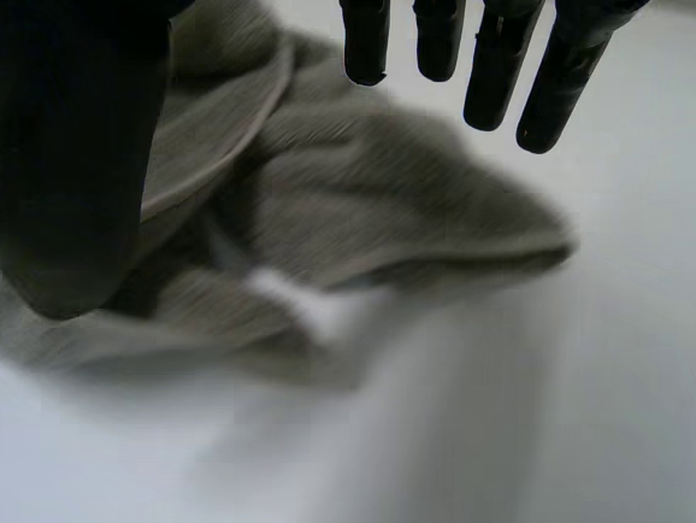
From the viewpoint of this photo, the spot at pixel (631,164) is 368 mm away.
The estimated distance from the spot at pixel (512,456) to the spot at pixel (631,164) is 250 mm.
The depth of the spot at pixel (682,160) exceeds that of the spot at pixel (590,345) by 79 mm.
The camera sees the spot at pixel (566,442) at a depth of 260 mm.
From where the picture was taken, the spot at pixel (512,456) is about 257 mm away.
Measured point to point, the spot at pixel (594,354) and the spot at pixel (566,442) are 57 mm apart.
The camera is separated from the spot at pixel (119,430) by 273 mm.
A string stretched from the spot at pixel (682,160) to the spot at pixel (590,345) would measure 190 mm.
